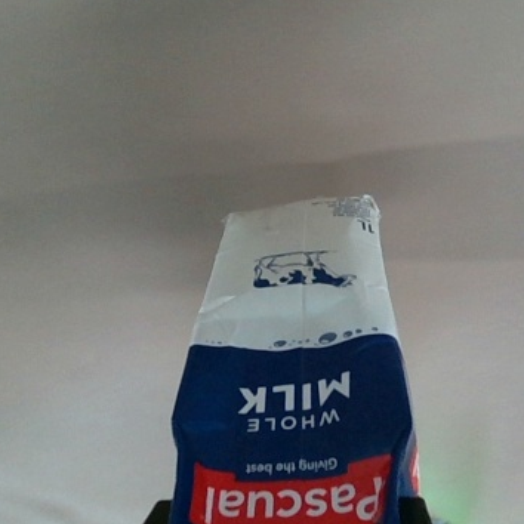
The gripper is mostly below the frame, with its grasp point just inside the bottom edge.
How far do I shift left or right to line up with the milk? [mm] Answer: Just about 2mm right.
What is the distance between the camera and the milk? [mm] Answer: About 150mm from the camera.
